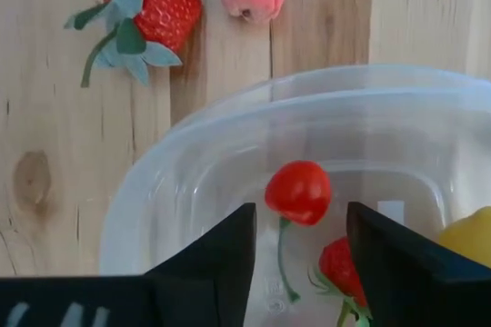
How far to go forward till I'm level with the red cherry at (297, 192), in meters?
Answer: 0.015m from the fingertips.
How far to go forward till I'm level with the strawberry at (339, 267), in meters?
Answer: 0.009m from the fingertips.
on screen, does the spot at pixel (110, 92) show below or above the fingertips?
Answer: In the photo, the spot at pixel (110, 92) is above the fingertips.
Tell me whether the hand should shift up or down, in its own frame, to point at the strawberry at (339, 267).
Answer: You'd move down.
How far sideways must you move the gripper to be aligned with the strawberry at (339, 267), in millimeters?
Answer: About 18mm right, I think.
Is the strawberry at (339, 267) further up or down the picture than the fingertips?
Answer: In the picture, the strawberry at (339, 267) appears further down.
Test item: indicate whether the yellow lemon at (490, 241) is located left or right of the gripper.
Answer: Right, as far as I can tell.
